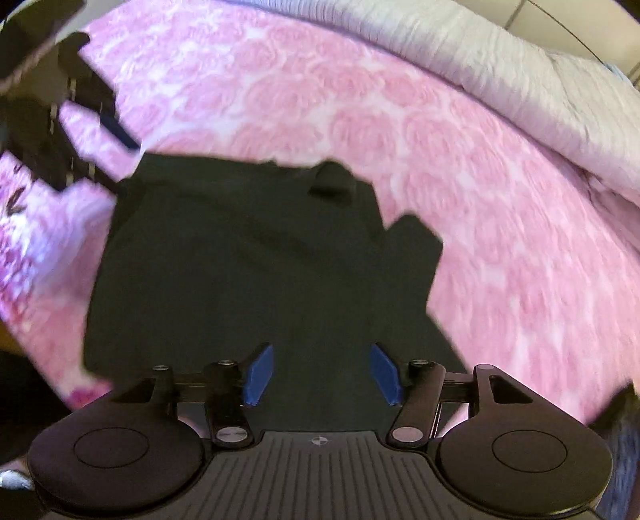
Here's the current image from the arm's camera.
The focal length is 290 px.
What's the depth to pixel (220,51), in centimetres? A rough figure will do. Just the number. 49
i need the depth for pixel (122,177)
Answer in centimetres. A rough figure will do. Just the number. 35
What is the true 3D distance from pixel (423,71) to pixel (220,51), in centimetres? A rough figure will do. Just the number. 46
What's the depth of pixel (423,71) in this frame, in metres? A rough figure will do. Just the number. 0.54
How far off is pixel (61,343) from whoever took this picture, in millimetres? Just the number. 256
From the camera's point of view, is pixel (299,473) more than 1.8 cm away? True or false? True.
